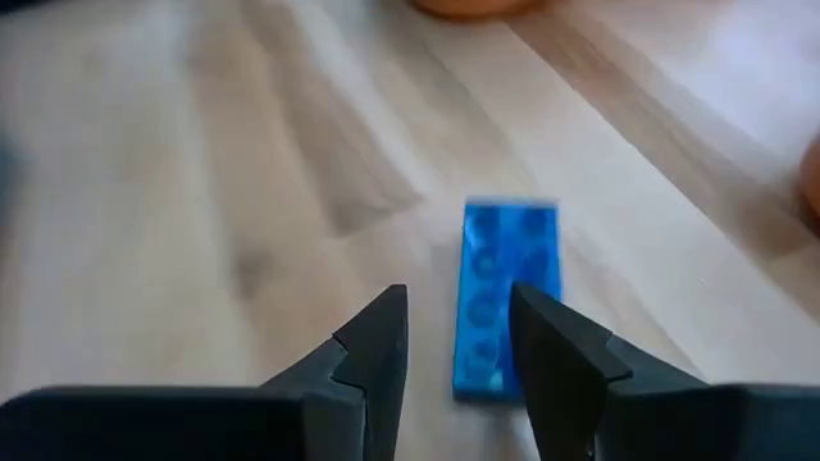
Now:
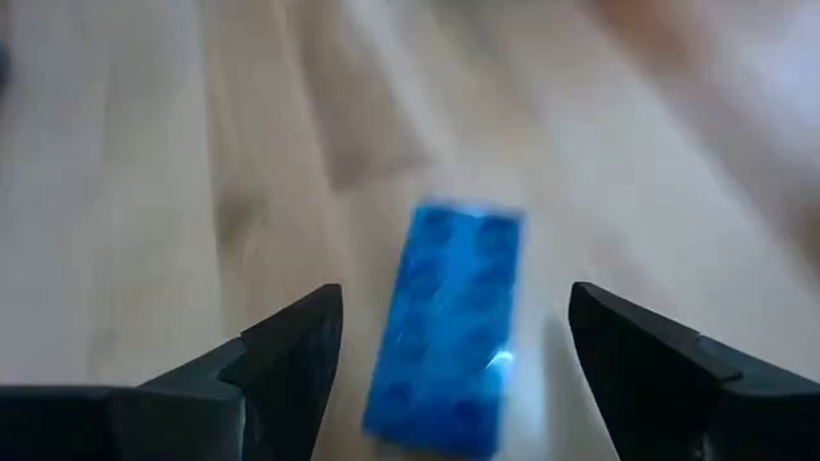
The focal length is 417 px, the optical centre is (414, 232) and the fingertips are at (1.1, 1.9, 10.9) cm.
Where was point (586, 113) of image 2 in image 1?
[545, 137]
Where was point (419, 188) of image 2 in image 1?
[414, 223]
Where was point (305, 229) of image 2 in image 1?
[313, 278]
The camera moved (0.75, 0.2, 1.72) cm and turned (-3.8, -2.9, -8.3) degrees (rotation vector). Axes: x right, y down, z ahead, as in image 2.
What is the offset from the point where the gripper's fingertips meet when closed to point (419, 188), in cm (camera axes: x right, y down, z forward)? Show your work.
In image 1: (414, 223)
Lens distortion: small
With the camera's turn undone = (414, 223) rotated by (3.8, 2.9, 8.3) degrees = (438, 197)
Disparity in x = 438 - 419 = 19 px
Pixels from centre = 438 - 414 = 24 px
Depth = (focal length * move right - pixels from centre * move ahead) / disparity = (417 * 0.75 - 24 * 1.72) / 19 = (312.75 - 41.28) / 19 = 271.47 / 19 = 14.3 cm
Right of the camera = (x - centre x) * depth / focal length = (419 - 414) * 14.3 / 417 = 0.2 cm
Down from the camera = (y - centre y) * depth / focal length = (188 - 232) * 14.3 / 417 = -1.5 cm
From the fingertips = (right, down, depth) - fingertips = (0.2, -1.5, 14.3) - (1.1, 1.9, 10.9) = (-0.9, -3.4, 3.4) cm
If I closed now, would that point be between the fingertips? no
